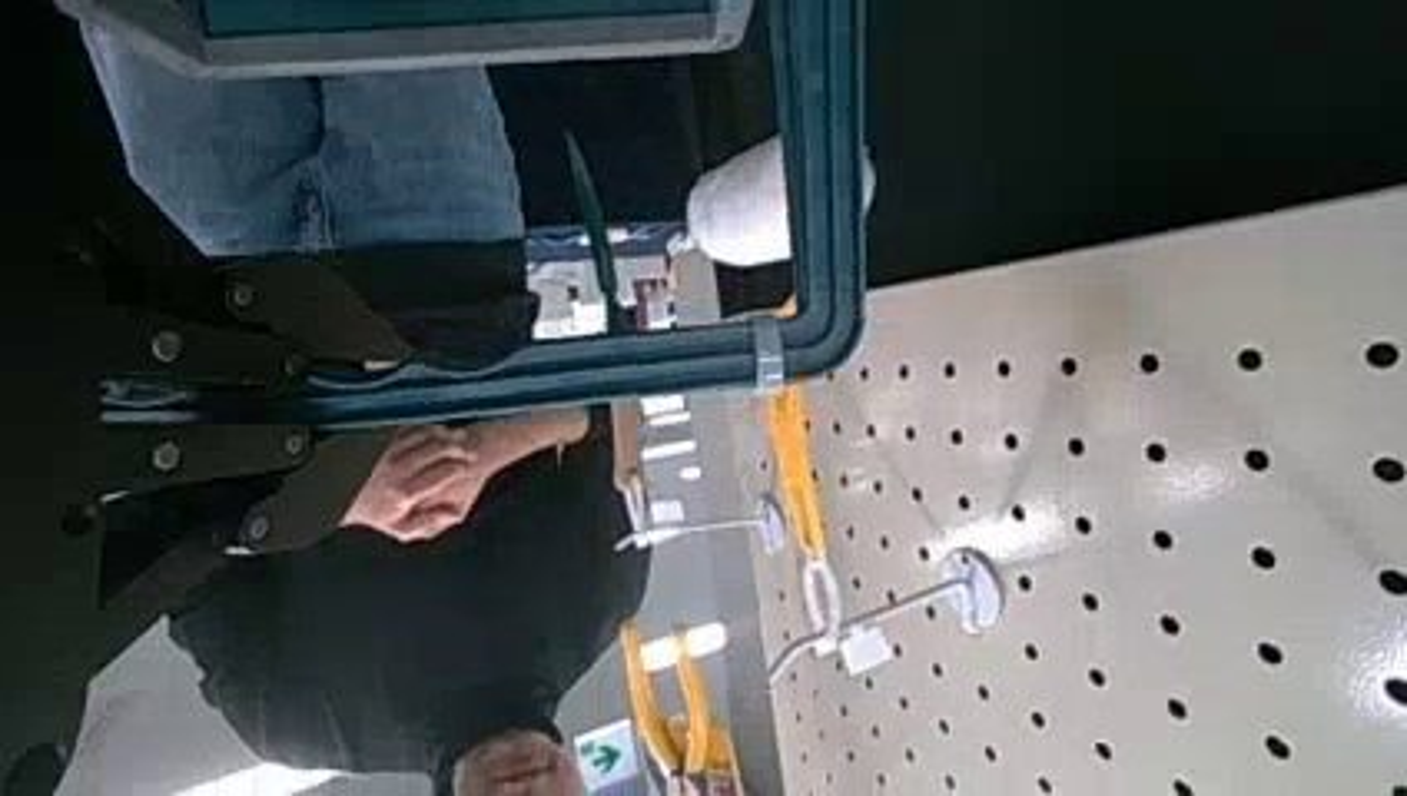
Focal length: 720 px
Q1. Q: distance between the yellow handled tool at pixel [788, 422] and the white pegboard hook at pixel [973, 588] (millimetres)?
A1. 117 mm

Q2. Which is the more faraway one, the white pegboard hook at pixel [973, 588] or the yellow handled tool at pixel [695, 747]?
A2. the yellow handled tool

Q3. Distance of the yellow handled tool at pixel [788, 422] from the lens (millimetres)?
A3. 268 mm

